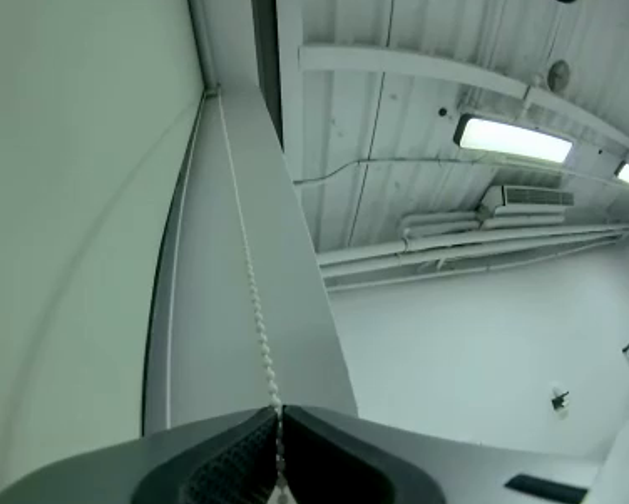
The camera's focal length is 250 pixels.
How far is point (415, 354) from me, looking through this camera? 203.0 cm
Estimate the distance between the camera and point (104, 337). 16.8 cm
What's the 3D distance point (82, 396) to point (136, 263)? 16.6 cm
Point (512, 275) and point (82, 396): which is further from the camera? point (512, 275)
Determine the distance from point (203, 255) to point (104, 337). 20.0 cm
Estimate depth: point (203, 255). 35.5 cm
Point (136, 263) vs point (256, 158), which is nearer the lens? point (136, 263)
